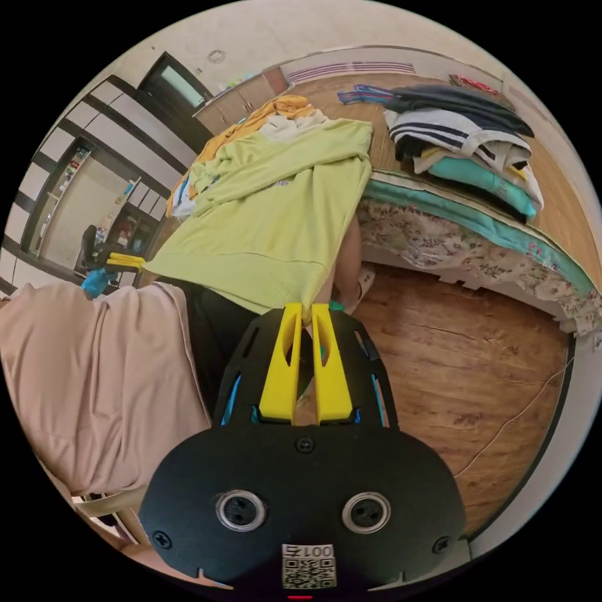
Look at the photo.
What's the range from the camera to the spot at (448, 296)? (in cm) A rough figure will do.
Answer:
~67 cm
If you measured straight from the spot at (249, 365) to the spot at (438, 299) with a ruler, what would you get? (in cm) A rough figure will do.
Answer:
~91 cm
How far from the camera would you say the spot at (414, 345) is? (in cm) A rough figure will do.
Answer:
~69 cm
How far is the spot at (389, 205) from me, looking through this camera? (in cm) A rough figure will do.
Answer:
~35 cm
